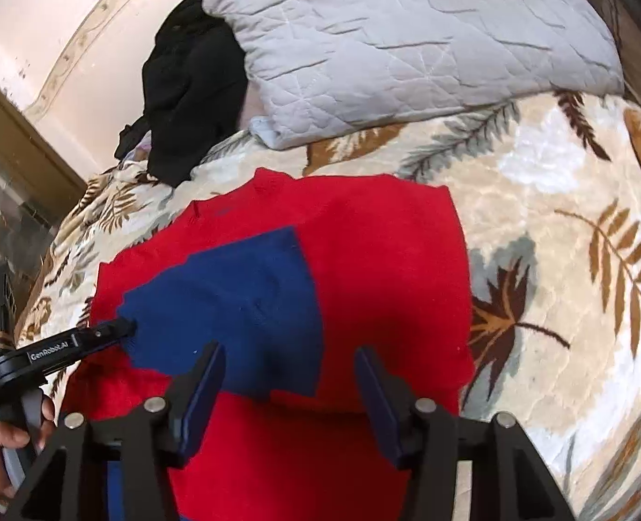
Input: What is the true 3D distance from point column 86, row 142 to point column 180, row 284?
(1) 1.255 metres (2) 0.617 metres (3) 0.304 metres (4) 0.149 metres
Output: (1)
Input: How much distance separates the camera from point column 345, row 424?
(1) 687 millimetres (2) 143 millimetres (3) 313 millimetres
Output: (2)
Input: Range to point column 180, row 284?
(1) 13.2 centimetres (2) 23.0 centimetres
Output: (2)
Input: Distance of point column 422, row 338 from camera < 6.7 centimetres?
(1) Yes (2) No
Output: (2)
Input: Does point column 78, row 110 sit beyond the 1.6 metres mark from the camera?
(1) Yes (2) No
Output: (2)
